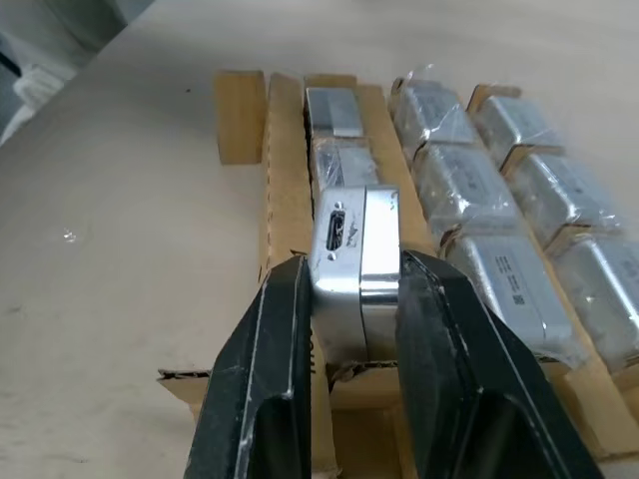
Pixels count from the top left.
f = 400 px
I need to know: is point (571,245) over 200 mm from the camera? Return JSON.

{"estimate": false}

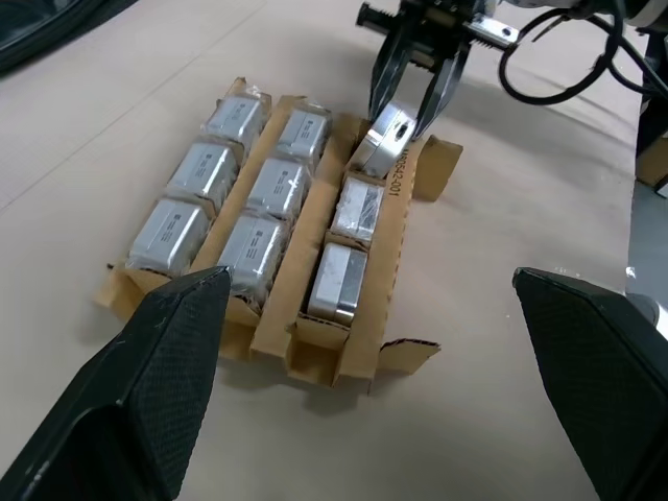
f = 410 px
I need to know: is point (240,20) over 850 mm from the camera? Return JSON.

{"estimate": false}

